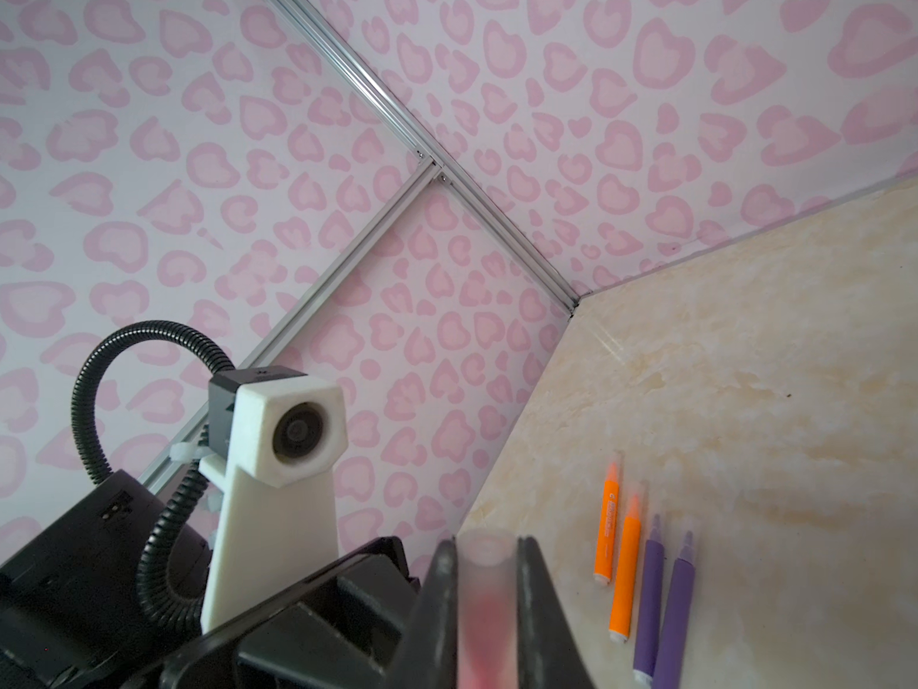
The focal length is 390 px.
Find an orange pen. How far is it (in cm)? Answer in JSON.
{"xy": [605, 538], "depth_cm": 38.9}
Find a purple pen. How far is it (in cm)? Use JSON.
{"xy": [652, 560], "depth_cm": 34.1}
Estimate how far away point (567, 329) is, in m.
0.776
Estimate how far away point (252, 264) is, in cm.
62.6
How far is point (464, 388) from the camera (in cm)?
76.4
